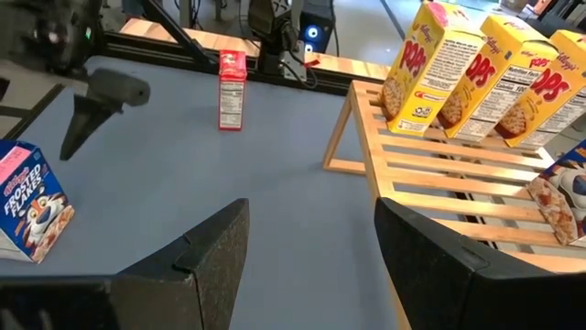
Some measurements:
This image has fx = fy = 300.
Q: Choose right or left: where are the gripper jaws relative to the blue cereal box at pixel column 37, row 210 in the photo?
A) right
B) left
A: A) right
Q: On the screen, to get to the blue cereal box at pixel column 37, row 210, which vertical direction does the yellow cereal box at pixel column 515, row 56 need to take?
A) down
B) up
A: A) down
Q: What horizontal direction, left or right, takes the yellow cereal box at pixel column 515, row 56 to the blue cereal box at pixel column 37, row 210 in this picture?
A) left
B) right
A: A) left
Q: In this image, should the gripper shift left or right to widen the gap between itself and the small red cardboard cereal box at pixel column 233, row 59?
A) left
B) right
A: B) right
